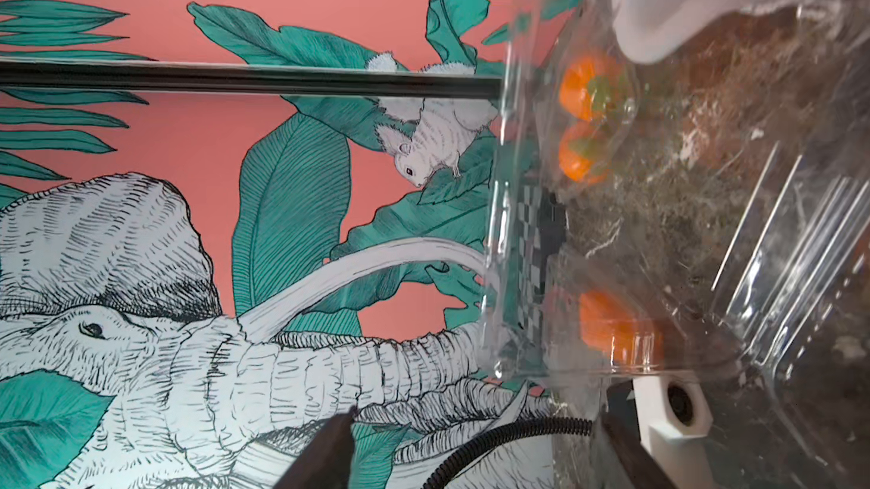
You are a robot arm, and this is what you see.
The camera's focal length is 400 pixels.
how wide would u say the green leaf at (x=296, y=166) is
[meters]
0.177 m wide.

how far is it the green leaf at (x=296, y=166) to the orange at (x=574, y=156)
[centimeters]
I'd say 52.5 cm.

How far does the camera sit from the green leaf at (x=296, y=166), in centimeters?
The green leaf at (x=296, y=166) sits about 72.2 cm away.

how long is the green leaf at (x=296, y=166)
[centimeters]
Looks like 29.6 cm.

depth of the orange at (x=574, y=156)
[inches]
Somewhere near 15.8 in.

